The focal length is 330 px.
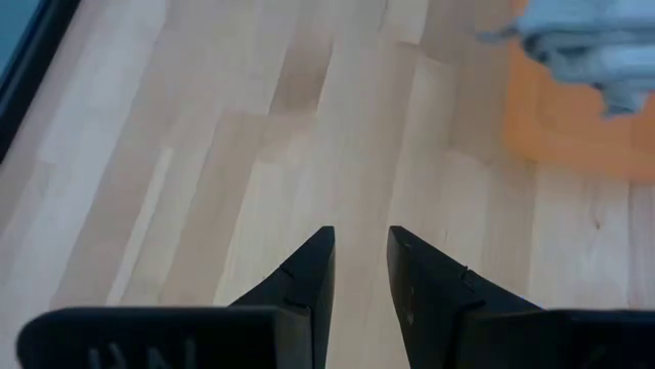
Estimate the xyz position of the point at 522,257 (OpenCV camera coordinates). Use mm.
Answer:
(183, 66, 313)

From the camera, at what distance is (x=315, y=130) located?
1.114ft

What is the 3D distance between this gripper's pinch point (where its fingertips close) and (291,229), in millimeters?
210

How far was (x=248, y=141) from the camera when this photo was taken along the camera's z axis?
334 millimetres

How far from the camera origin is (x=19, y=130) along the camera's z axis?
0.328 metres

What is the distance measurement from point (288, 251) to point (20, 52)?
338mm

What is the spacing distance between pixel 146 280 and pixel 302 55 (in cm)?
27.2

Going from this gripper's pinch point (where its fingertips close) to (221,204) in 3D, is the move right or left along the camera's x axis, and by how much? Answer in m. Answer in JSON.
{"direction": "left", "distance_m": 0.114}

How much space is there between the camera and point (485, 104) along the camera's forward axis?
352 mm

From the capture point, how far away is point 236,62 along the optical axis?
357 millimetres

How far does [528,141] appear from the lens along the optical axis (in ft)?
1.117

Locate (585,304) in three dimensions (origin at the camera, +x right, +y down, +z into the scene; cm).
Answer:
(23.8, 10.8, 30.5)

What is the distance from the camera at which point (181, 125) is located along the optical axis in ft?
1.102

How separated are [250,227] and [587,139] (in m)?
0.357

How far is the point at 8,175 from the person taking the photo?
0.315m

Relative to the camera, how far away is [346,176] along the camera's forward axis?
0.328 m

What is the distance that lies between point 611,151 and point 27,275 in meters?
0.528

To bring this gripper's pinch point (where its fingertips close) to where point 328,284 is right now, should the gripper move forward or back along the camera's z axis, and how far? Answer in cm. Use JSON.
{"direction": "back", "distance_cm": 3.1}

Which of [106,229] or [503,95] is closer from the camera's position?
[106,229]

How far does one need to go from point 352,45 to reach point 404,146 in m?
0.129

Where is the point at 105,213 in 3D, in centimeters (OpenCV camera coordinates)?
(-21.3, 2.4, 31.1)

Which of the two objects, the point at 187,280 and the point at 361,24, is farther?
the point at 361,24

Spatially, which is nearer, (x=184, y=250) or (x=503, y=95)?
(x=184, y=250)

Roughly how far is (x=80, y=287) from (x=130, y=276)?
1.74 inches

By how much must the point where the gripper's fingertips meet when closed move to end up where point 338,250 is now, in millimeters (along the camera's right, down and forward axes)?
(-3, 39, 200)
